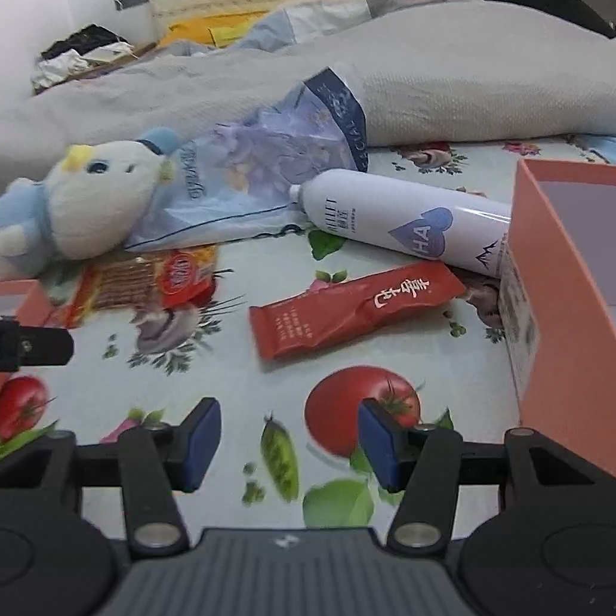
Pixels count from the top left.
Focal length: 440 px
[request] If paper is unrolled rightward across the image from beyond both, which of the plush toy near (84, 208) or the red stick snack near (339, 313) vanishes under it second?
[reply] the red stick snack
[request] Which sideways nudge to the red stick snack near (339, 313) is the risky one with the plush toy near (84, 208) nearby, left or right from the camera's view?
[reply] left
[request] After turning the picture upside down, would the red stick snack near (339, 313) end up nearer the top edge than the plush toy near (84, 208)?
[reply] yes
